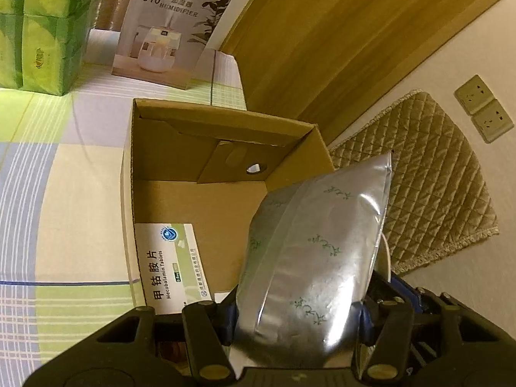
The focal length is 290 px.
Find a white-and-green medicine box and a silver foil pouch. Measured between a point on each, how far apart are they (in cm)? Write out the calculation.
White-and-green medicine box: at (170, 268), depth ≈ 25.3 cm
Silver foil pouch: at (316, 261), depth ≈ 11.6 cm
Gap across the image ≈ 13.3 cm
Depth gap = 25.3 − 11.6 = 13.7 cm
Total distance = √(gap across the image² + depth gap²) = √(13.3² + 13.7²) = 19.1 cm
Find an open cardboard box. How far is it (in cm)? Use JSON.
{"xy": [166, 161], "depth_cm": 29.0}
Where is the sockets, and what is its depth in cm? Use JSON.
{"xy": [483, 107], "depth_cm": 55.9}
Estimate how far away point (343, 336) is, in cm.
10.8
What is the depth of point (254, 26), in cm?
47.2
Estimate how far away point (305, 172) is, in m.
0.350
